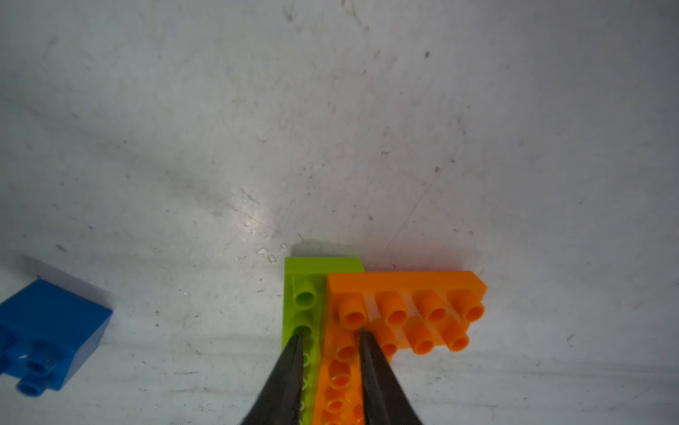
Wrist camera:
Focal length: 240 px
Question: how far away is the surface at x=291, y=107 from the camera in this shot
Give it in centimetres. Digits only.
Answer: 7.7

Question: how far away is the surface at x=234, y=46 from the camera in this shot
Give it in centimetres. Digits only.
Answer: 7.0

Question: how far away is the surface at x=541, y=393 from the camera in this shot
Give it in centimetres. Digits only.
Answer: 14.6

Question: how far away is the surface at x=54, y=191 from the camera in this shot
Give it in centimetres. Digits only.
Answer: 8.5

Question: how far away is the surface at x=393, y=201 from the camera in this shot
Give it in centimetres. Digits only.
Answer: 9.2

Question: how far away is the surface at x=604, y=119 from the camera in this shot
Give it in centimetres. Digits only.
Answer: 8.2

